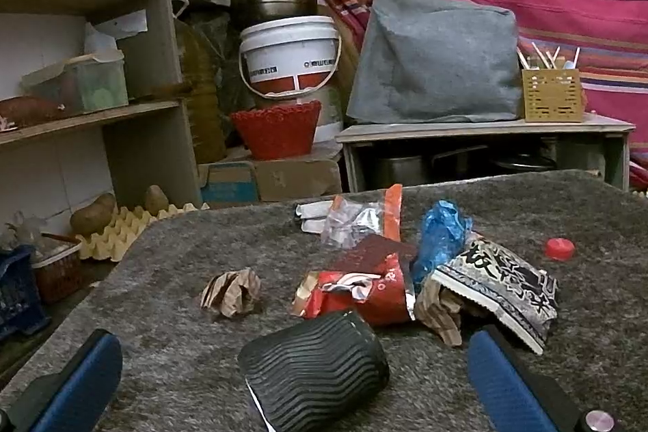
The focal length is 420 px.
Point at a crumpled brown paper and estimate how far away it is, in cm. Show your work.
Pixel: (232, 292)
Endpoints: (199, 302), (260, 287)
Size in pixels = sqrt((260 - 199)^2 + (302 - 287)^2) = 63 px
Real size: about 5.4 cm
Distance from the camera = focal length * real size / size in pixels = 420 * 5.4 / 63 = 36.0 cm
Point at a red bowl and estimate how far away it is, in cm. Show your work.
Pixel: (277, 128)
Endpoints: (241, 138), (316, 126)
Size in pixels = sqrt((316 - 241)^2 + (138 - 126)^2) = 76 px
Real size: about 18.8 cm
Distance from the camera = focal length * real size / size in pixels = 420 * 18.8 / 76 = 103.9 cm
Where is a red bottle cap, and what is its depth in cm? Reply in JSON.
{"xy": [560, 248], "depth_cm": 35.2}
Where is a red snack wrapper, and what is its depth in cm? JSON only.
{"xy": [361, 289], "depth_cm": 29.4}
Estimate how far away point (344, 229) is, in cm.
47.8
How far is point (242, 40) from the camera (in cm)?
118.7
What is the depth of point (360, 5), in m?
1.282
